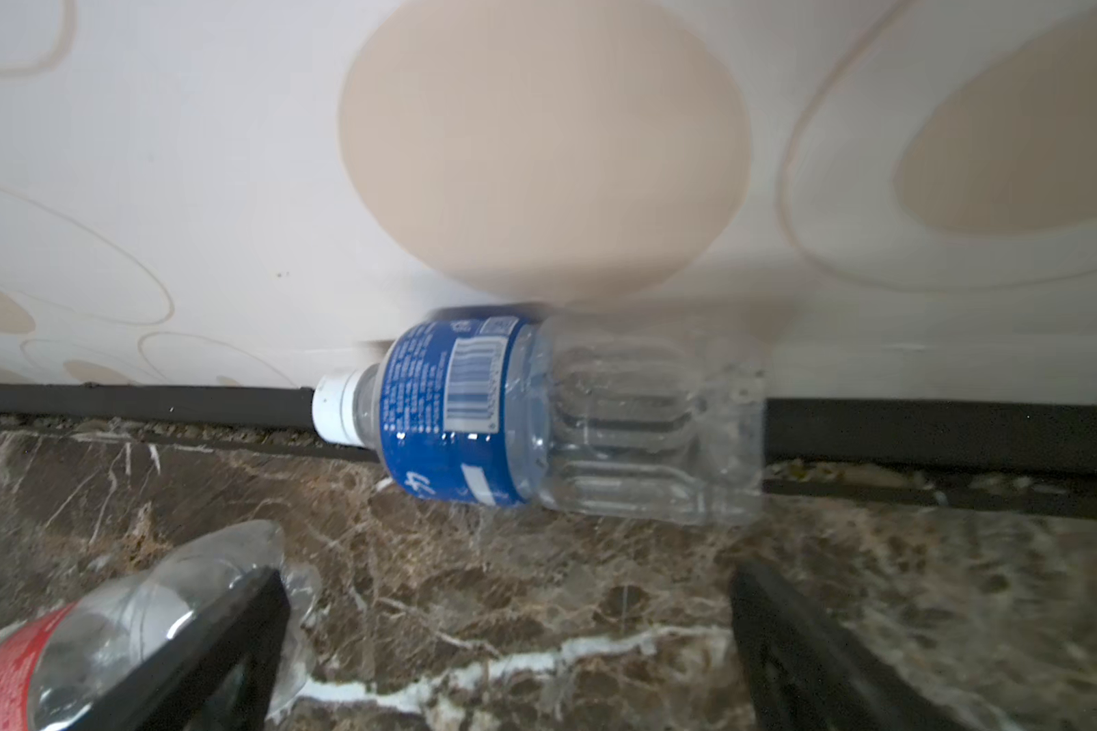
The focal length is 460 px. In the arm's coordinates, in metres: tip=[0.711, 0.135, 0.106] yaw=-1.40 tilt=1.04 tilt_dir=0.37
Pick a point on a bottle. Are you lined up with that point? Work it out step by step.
Bottle: pixel (639, 412)
Spot straight below the gripper: (579, 599)
Error right in the image ≈ 0.031 m
Error up in the image ≈ 0.041 m
Image right, in the arm's axes = (cos(yaw), sin(yaw)) = (cos(-1.40), sin(-1.40)) = (0.170, -0.985)
Image up, in the arm's axes = (-sin(yaw), cos(yaw)) = (0.985, 0.170)
Move = error right × image right + error up × image up = 0.031 × (0.170, -0.985) + 0.041 × (0.985, 0.170) = (0.046, -0.024) m
Goal = tip + move = (0.711, 0.135) + (0.046, -0.024) = (0.757, 0.111) m
Distance to move = √(0.046² + (-0.024)²) = 0.052 m
Lined up (within 0.02 m)? 0.052 ≥ 0.02, so no
